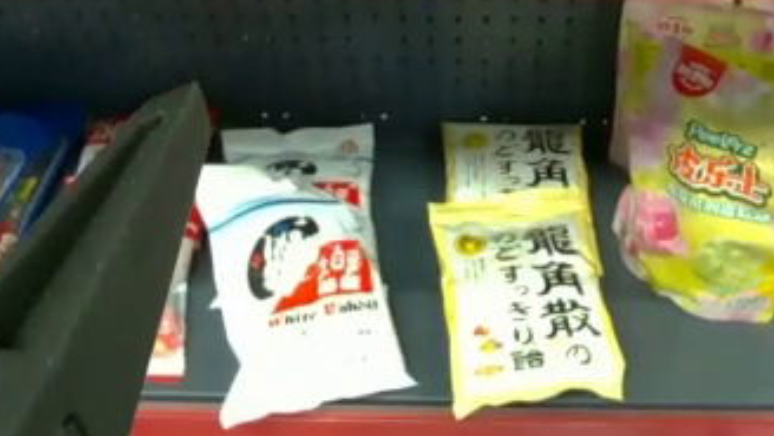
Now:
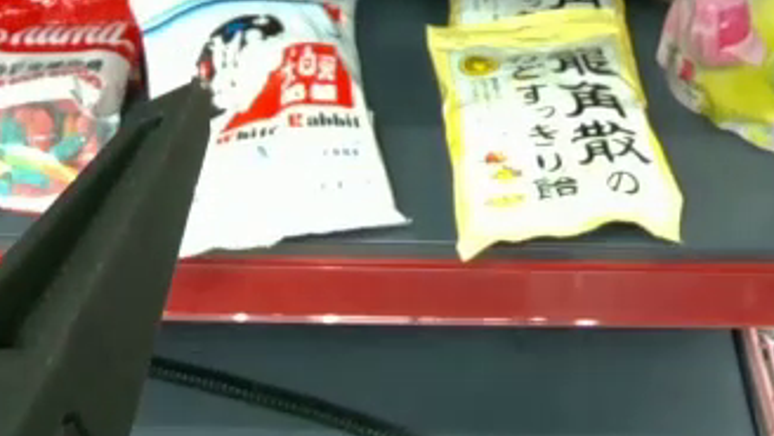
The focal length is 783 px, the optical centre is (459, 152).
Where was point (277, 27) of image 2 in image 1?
[313, 227]
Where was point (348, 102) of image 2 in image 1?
[368, 288]
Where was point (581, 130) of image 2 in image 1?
[548, 307]
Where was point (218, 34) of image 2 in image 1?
[268, 232]
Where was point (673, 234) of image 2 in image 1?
[619, 396]
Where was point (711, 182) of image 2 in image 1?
[652, 344]
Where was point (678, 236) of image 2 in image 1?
[623, 398]
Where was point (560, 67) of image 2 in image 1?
[533, 247]
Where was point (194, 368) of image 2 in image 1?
out of view
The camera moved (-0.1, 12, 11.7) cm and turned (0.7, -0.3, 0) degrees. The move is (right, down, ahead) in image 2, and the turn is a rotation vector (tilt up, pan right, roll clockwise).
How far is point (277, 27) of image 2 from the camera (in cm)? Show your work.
Match in image 1: (313, 227)
Lens distortion: small
Without the rotation = (313, 227) rotated by (-0.7, 0.3, 0) degrees = (317, 237)
Disparity in y = 237 − 27 = 210 px
Pixels from centre = 237 − 152 = 85 px
Depth = (focal length × move down − pixels from centre × move ahead) ÷ disparity = (783 × 12 − 85 × 11.7) ÷ 210 = (9396 − 994.5) ÷ 210 = 8401.5 ÷ 210 = 40.0 cm
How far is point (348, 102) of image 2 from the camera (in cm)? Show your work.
Match in image 1: (368, 288)
Lens distortion: small
Without the rotation = (368, 288) rotated by (-0.7, 0.3, 0) degrees = (372, 298)
Disparity in y = 298 − 102 = 196 px
Pixels from centre = 298 − 152 = 146 px
Depth = (focal length × move down − pixels from centre × move ahead) ÷ disparity = (783 × 12 − 146 × 11.7) ÷ 196 = (9396 − 1708.2) ÷ 196 = 7687.8 ÷ 196 = 39.2 cm
